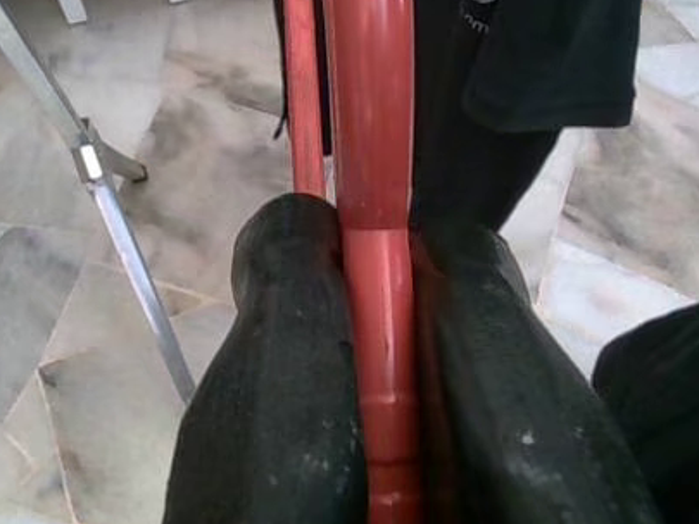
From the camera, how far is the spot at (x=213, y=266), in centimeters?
around 94.0 centimeters
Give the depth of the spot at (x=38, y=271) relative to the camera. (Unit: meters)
around 0.939 meters
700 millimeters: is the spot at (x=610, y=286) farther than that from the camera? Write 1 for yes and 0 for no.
1
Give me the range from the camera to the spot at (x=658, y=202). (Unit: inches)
around 39.0 inches
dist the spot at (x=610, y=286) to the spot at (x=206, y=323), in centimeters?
around 52.0 centimeters
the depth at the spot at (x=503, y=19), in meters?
around 0.451 meters
